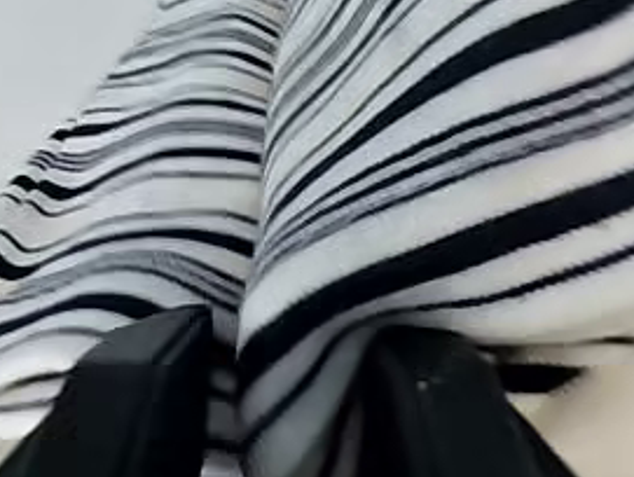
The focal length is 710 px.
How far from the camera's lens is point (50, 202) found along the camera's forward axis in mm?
132

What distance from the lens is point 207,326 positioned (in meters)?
0.084

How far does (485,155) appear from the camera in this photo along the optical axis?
92 millimetres

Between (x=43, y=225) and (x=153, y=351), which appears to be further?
(x=43, y=225)

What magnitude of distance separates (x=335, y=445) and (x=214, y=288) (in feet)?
0.120

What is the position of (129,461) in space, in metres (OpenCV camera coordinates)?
(-0.017, 0.020, 0.062)

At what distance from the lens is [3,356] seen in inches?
4.10

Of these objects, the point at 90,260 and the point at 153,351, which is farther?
the point at 90,260

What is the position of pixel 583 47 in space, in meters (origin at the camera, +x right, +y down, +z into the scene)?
(0.034, -0.024, 0.094)

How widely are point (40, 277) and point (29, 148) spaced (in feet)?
0.130

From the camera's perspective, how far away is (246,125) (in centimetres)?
14.6

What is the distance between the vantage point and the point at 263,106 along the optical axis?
15.1 cm

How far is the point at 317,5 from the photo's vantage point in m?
0.149

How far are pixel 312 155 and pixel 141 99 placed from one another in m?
0.061

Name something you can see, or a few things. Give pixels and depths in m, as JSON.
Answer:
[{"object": "striped cloth", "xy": [536, 139], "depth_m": 0.091}]

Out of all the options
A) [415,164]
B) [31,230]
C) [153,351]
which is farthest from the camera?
[31,230]

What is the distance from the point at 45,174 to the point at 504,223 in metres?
0.092

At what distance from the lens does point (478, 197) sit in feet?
0.294
